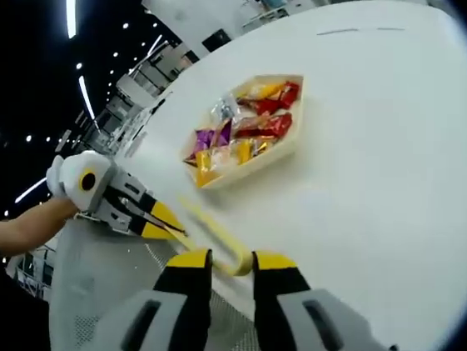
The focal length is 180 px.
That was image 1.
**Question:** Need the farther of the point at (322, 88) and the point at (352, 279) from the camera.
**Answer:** The point at (322, 88) is further away.

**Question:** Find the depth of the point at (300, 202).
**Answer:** 14.9cm or so.

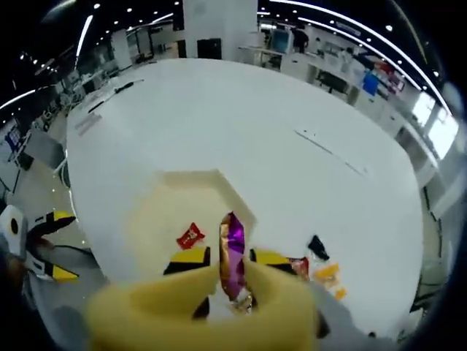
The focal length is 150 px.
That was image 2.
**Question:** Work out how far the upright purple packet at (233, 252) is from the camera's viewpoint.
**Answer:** I'd say 11.6cm.

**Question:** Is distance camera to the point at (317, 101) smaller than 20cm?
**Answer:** Nope

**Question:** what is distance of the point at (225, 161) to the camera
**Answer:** About 33.1cm from the camera.

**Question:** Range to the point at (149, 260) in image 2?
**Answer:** I'd say 20.6cm.

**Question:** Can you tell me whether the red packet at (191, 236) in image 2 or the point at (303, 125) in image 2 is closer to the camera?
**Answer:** The closer one is the red packet at (191, 236) in image 2.

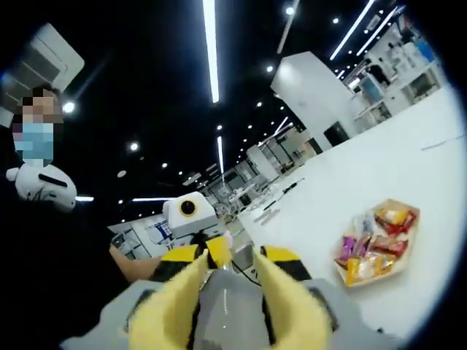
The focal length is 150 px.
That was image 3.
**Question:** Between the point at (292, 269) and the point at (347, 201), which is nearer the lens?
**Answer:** That would be the point at (292, 269).

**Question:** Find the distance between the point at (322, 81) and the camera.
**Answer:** That's 214.7cm.

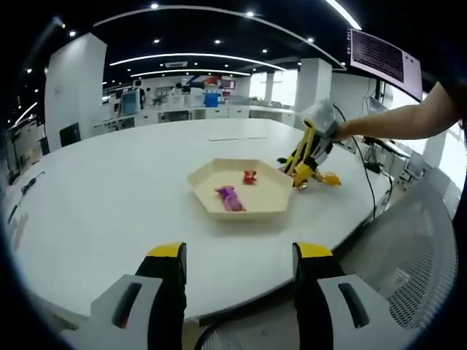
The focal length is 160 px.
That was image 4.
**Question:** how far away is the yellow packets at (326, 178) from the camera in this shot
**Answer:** Roughly 38.8cm.

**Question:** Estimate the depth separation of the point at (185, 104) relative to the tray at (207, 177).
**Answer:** Roughly 188.6cm farther from the camera.

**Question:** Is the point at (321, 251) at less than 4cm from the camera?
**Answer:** Nope

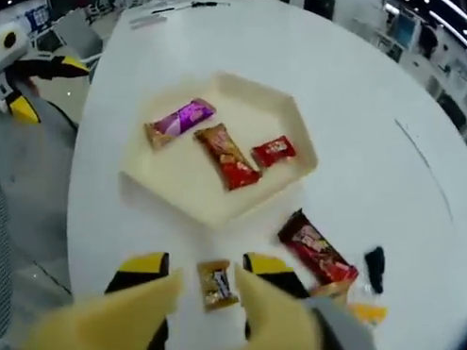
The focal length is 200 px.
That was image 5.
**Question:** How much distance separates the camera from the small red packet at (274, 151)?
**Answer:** Close to 20.6cm.

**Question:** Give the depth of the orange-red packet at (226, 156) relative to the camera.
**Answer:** It's about 19.7cm away.

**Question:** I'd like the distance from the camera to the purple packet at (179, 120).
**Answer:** I'd estimate 21.8cm.

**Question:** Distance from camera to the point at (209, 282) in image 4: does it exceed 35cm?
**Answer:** Nope

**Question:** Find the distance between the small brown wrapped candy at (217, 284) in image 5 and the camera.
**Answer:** The depth is 14.5cm.

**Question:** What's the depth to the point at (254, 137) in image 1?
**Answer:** Looks like 22.2cm.

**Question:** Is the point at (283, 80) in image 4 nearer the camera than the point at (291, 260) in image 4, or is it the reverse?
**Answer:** The point at (291, 260) in image 4 is the nearer one.

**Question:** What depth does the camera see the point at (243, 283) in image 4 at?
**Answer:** It's 15.5cm away.

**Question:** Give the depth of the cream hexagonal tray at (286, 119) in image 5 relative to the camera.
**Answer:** Looks like 24.0cm.

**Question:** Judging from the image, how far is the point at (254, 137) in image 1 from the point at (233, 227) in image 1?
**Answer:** It's about 11.5cm.

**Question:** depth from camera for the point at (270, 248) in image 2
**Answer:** Approximately 22.8cm.

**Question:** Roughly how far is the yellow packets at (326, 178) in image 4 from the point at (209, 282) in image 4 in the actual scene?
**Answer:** About 38.8cm apart.

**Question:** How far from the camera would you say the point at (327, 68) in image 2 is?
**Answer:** It's 133.4cm away.

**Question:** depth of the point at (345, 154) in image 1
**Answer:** It's 14.2cm away.

